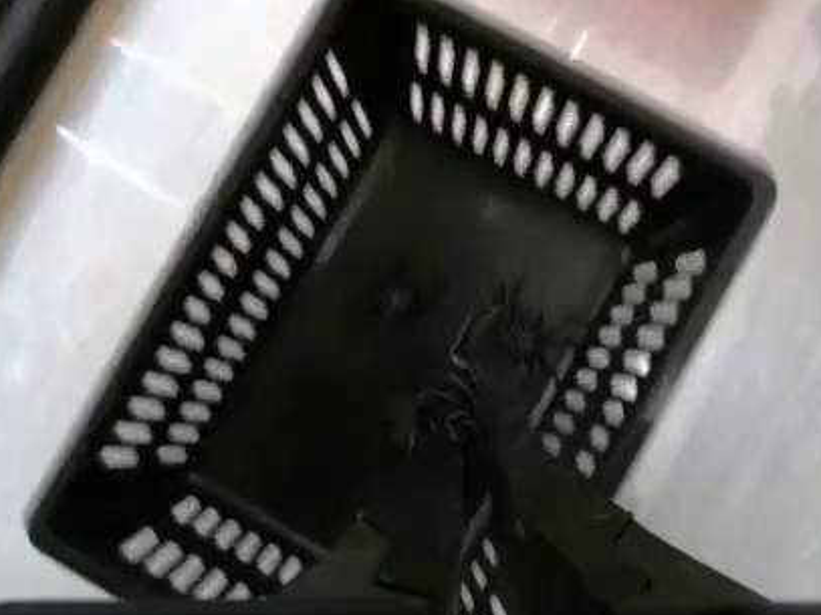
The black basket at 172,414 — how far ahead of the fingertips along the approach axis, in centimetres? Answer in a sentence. The remaining forward travel before the fingers are even with the black basket at 172,414 is 6 centimetres.
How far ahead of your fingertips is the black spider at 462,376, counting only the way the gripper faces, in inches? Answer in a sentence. Ignoring sideways offset, the black spider at 462,376 is ahead of the fingertips along the gripper's axis by 3 inches.
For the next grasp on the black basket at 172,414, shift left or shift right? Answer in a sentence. The side of the gripper that the black basket at 172,414 is on is the left.
